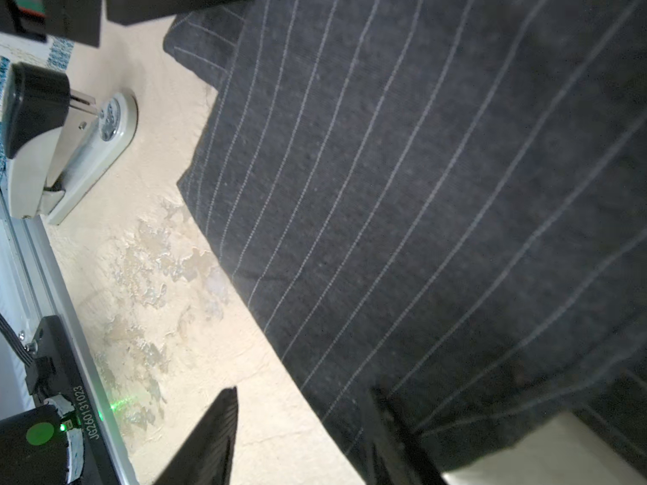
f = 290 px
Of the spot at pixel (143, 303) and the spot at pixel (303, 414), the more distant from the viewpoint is the spot at pixel (143, 303).
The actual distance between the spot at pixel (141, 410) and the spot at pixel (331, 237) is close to 184 mm.
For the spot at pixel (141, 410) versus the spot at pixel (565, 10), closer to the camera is the spot at pixel (565, 10).
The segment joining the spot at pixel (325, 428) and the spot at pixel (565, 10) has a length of 137 mm.
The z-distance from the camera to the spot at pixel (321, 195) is 105 mm.
